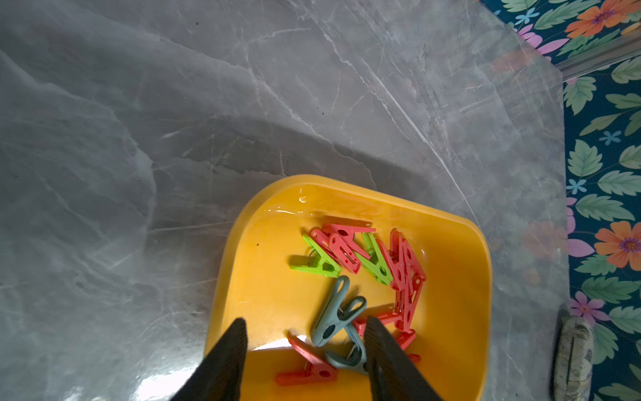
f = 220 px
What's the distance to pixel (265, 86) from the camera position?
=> About 19.5 cm
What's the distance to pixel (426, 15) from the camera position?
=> About 29.9 cm
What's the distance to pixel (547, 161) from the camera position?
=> About 44.5 cm
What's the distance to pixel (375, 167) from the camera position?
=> About 24.5 cm
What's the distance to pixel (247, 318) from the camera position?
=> About 17.4 cm
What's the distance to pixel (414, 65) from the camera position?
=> About 28.3 cm
